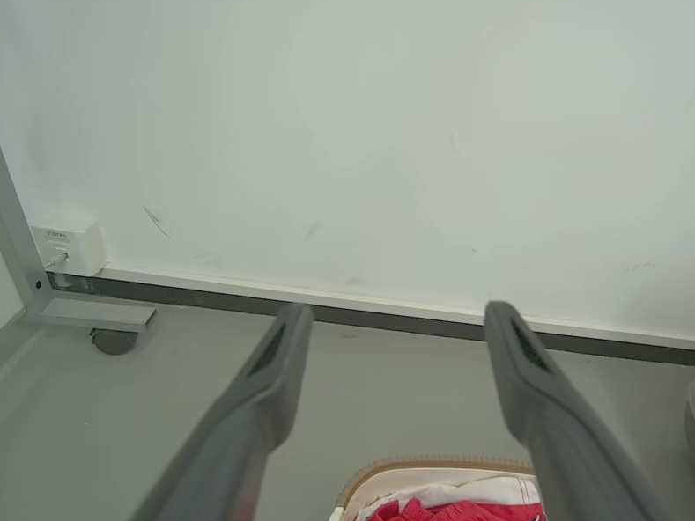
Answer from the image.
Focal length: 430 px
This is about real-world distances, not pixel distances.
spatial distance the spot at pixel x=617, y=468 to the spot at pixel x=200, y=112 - 69.9 cm
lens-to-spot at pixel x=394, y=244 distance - 73.2 cm
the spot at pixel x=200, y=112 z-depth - 66.0 cm
